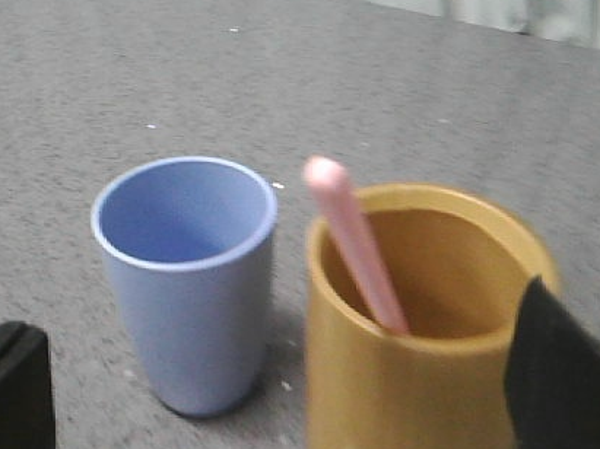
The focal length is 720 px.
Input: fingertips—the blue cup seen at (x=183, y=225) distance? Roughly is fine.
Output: The blue cup seen at (x=183, y=225) is 0.24 meters away.
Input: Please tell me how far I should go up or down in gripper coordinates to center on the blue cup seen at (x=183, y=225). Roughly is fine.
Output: In gripper coordinates, the vertical correction needed to align with the blue cup seen at (x=183, y=225) is 0.08 meters down.
